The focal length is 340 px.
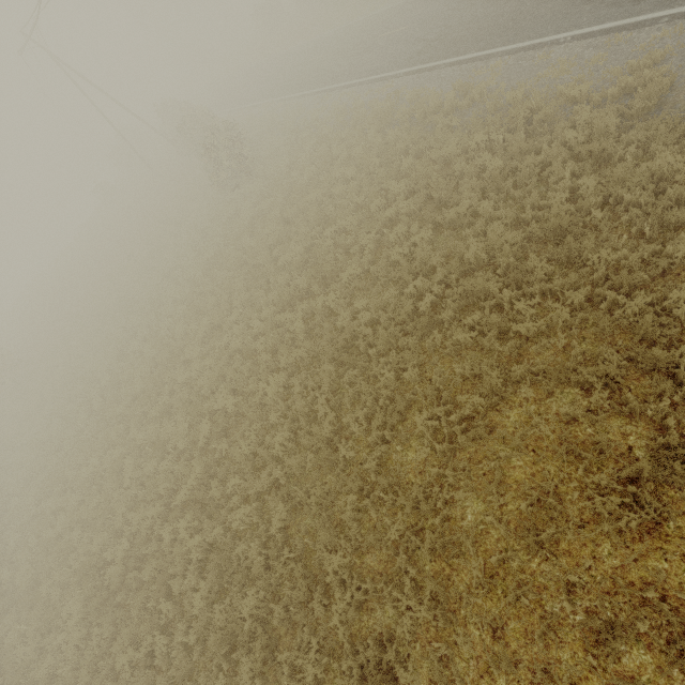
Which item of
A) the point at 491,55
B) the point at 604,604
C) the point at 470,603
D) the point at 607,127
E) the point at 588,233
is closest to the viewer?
the point at 604,604

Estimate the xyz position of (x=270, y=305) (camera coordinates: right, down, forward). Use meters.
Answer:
(-2.49, -1.28, 11.83)

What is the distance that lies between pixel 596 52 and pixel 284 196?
12.1 meters

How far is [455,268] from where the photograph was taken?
855 cm

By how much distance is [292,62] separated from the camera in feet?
88.5

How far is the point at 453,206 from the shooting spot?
10.1 m

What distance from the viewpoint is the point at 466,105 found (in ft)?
39.2

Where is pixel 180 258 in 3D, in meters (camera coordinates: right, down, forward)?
(-8.97, -4.65, 18.95)

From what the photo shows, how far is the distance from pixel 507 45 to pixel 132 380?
19781 mm

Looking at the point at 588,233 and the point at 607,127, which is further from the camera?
the point at 607,127

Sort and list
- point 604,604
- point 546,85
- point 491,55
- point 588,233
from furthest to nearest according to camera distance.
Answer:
point 491,55 → point 546,85 → point 588,233 → point 604,604

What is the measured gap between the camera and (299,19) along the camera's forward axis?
3422 centimetres

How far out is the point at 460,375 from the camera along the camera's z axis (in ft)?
24.8

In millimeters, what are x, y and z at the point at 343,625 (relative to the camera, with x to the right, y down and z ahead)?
(10, 5114, 6188)

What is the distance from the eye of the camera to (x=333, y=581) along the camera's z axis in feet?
21.5

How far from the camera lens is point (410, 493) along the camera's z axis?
6922mm

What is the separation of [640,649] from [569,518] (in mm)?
1576

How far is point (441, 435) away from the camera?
23.5 ft

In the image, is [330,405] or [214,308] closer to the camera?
[330,405]

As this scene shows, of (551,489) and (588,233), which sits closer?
(551,489)
